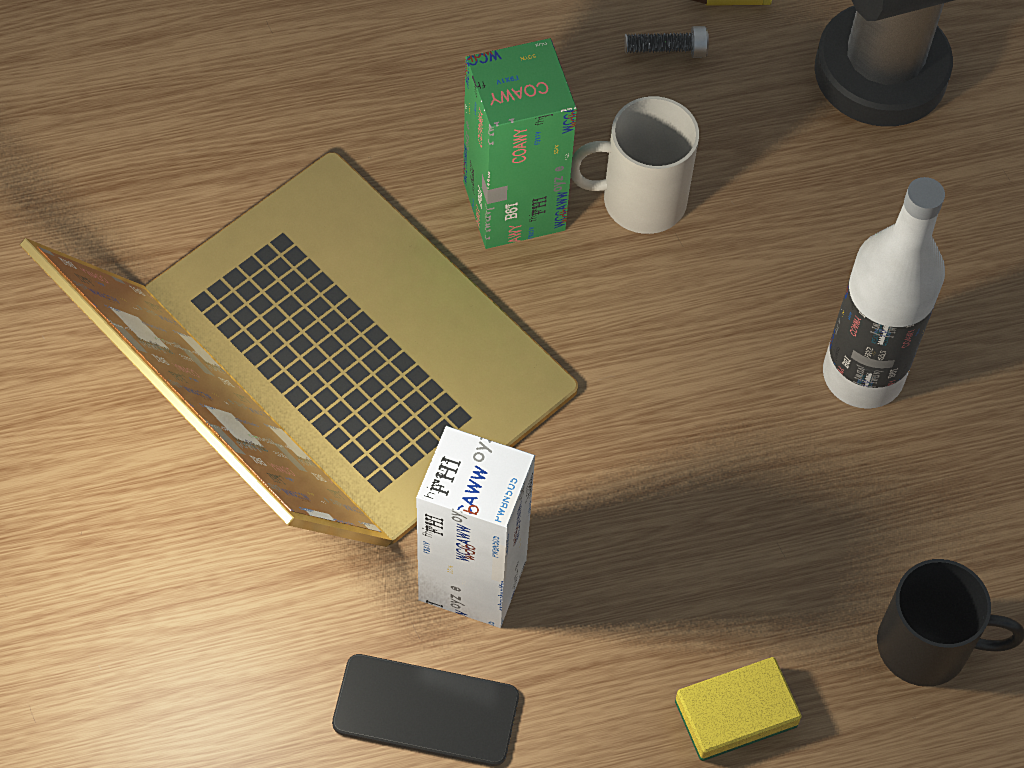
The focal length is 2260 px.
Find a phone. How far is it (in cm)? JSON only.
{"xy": [426, 709], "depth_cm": 190.2}
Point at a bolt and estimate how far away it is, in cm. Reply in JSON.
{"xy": [670, 42], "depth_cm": 222.2}
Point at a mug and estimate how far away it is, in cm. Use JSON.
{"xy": [639, 184], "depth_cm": 207.1}
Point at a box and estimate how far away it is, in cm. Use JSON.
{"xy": [473, 525], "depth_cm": 178.2}
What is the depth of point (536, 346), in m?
2.07
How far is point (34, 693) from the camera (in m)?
1.91
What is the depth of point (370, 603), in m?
1.96
